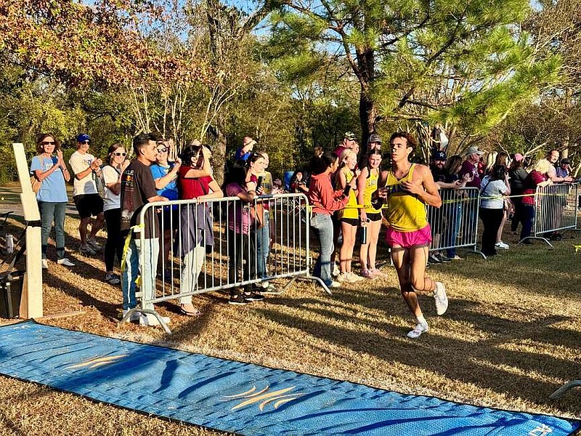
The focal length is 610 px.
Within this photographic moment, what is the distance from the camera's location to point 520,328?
21.2 feet

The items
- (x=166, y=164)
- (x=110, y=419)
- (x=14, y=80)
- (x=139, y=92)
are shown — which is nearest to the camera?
(x=110, y=419)

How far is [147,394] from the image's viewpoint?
14.4ft

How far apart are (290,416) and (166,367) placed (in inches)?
54.5

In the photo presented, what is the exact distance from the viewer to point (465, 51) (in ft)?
36.9

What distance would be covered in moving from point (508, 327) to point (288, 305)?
8.15ft

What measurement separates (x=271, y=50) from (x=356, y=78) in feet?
6.17

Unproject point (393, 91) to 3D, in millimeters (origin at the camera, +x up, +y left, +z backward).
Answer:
(2285, -1877, -11086)

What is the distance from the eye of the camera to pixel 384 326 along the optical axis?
6.43m

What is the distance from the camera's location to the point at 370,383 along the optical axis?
474 centimetres

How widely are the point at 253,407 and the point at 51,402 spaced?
4.64 feet

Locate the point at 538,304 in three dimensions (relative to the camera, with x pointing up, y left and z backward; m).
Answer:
(-1.06, -3.06, -7.55)

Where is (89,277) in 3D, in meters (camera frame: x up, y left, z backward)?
(-0.86, 2.93, -8.91)

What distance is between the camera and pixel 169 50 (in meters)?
21.2

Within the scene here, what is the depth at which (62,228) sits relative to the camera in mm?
9461

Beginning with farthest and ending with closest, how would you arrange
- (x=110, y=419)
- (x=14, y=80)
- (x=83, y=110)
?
(x=83, y=110) > (x=14, y=80) > (x=110, y=419)

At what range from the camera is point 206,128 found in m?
24.4

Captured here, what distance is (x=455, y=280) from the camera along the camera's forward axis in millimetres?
8953

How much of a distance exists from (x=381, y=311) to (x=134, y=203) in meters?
3.03

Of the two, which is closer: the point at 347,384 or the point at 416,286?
the point at 347,384

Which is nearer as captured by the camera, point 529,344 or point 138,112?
point 529,344

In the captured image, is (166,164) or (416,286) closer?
(416,286)

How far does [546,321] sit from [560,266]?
3.87m
